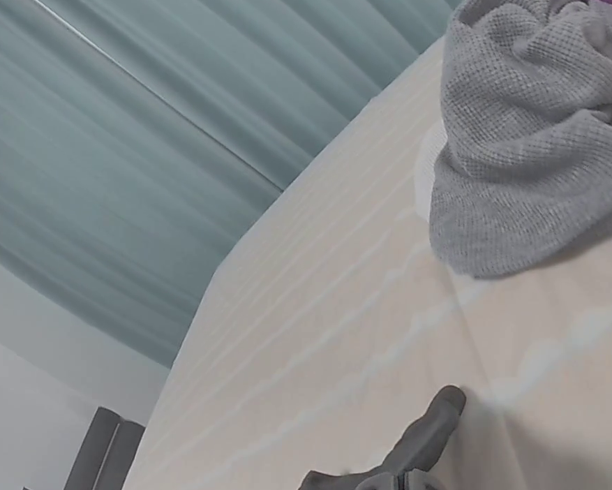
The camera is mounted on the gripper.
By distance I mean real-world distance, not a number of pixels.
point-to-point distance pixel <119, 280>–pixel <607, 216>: 2.42 metres
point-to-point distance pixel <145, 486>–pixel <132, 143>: 1.46 metres
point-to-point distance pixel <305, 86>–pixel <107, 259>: 1.51 metres
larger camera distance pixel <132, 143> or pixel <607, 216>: pixel <132, 143>
